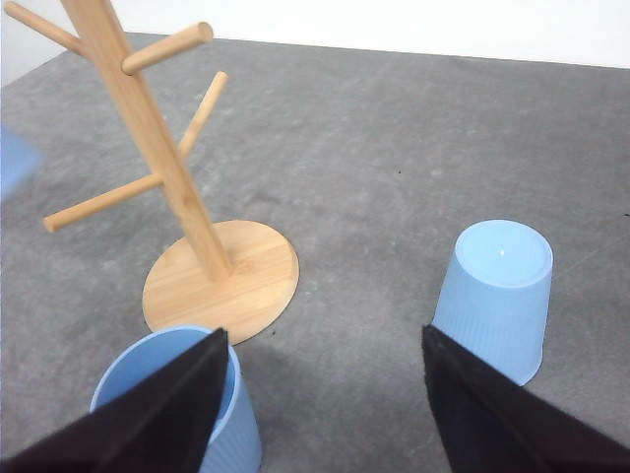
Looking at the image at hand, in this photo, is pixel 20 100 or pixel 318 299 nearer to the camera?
pixel 318 299

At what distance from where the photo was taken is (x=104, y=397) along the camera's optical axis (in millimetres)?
246

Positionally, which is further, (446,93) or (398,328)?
(446,93)

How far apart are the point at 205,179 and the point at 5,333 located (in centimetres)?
26.1

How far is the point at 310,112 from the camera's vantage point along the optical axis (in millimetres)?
632

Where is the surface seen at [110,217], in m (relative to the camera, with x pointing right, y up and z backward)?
(-0.252, 0.021, -0.530)

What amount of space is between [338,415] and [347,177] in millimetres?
277

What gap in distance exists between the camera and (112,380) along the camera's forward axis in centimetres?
25.5

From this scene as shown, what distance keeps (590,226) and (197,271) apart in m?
0.373

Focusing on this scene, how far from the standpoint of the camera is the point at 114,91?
0.264 m

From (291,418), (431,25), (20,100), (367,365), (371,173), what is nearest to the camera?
(291,418)

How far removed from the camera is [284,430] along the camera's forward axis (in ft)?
1.073

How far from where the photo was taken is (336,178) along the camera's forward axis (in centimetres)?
52.2

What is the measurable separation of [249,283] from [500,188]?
0.913 feet

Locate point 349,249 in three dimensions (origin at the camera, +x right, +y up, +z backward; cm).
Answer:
(2.6, -1.4, -44.1)

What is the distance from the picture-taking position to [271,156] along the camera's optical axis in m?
0.571

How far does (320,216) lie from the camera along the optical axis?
480 mm

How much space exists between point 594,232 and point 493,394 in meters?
0.395

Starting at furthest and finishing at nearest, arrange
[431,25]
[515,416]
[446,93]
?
[431,25] → [446,93] → [515,416]

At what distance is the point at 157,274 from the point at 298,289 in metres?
0.141

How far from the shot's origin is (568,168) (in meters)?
0.479

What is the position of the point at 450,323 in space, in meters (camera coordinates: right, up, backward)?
(0.089, -0.062, -0.312)

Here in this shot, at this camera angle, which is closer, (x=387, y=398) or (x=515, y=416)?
(x=515, y=416)
